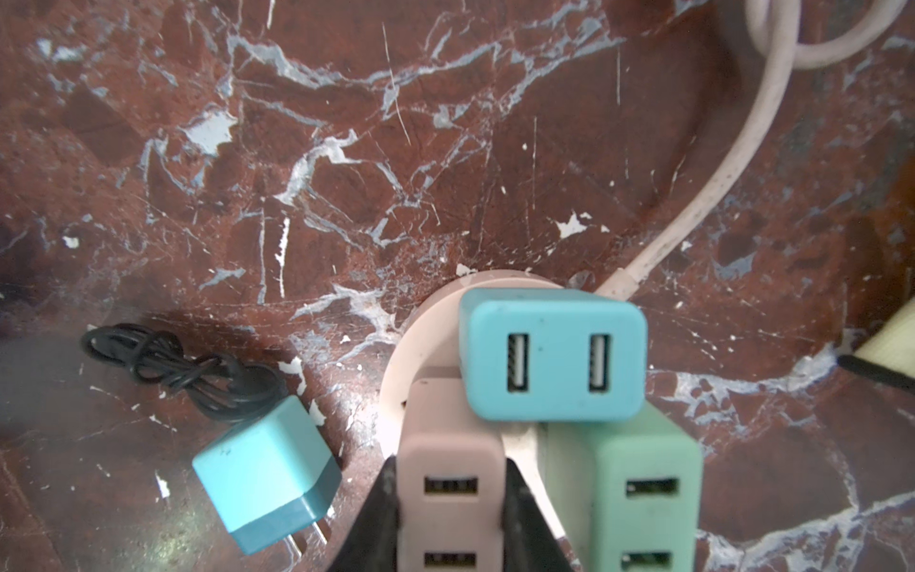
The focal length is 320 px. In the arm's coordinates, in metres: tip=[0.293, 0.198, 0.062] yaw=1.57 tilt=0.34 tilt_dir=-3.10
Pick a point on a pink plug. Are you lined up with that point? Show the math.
Pink plug: pixel (451, 475)
Going straight down, the gripper lands at: (448, 471)
Gap right in the image ≈ 0.001 m
Gap up in the image ≈ 0.008 m
Image right, in the arm's axes = (cos(yaw), sin(yaw)) = (cos(1.57), sin(1.57)) = (0.001, 1.000)
Image up, in the arm's axes = (-sin(yaw), cos(yaw)) = (-1.000, 0.001)
Move = gap right × image right + gap up × image up = 0.001 × (0.001, 1.000) + 0.008 × (-1.000, 0.001) = (-0.008, 0.001) m
Goal = tip + move = (0.293, 0.198) + (-0.008, 0.001) = (0.285, 0.199) m
Length of the move = √((-0.008)² + 0.001²) = 0.008 m
Lined up (within 0.02 m)? 0.008 < 0.02, so yes
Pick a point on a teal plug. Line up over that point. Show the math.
Teal plug: pixel (552, 352)
Going straight down, the gripper lands at: (448, 471)
Gap right in the image ≈ 0.026 m
Gap up in the image ≈ 0.036 m
Image right, in the arm's axes = (cos(yaw), sin(yaw)) = (cos(1.57), sin(1.57)) = (0.001, 1.000)
Image up, in the arm's axes = (-sin(yaw), cos(yaw)) = (-1.000, 0.001)
Move = gap right × image right + gap up × image up = 0.026 × (0.001, 1.000) + 0.036 × (-1.000, 0.001) = (-0.036, 0.026) m
Goal = tip + move = (0.293, 0.198) + (-0.036, 0.026) = (0.257, 0.224) m
Length of the move = √((-0.036)² + 0.026²) = 0.044 m
Lined up before moving (within 0.02 m)? 0.044 ≥ 0.02, so no
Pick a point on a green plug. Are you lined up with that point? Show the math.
Green plug: pixel (644, 485)
Going straight down, the gripper lands at: (448, 471)
Gap right in the image ≈ 0.050 m
Gap up in the image ≈ 0.006 m, after correcting for the viewing angle (in raw pixels, the point is below the landing spot)
Image right, in the arm's axes = (cos(yaw), sin(yaw)) = (cos(1.57), sin(1.57)) = (0.001, 1.000)
Image up, in the arm's axes = (-sin(yaw), cos(yaw)) = (-1.000, 0.001)
Move = gap right × image right + gap up × image up = 0.050 × (0.001, 1.000) + 0.006 × (-1.000, 0.001) = (-0.006, 0.050) m
Goal = tip + move = (0.293, 0.198) + (-0.006, 0.050) = (0.287, 0.248) m
Length of the move = √((-0.006)² + 0.050²) = 0.050 m
Lined up (within 0.02 m)? 0.050 ≥ 0.02, so no
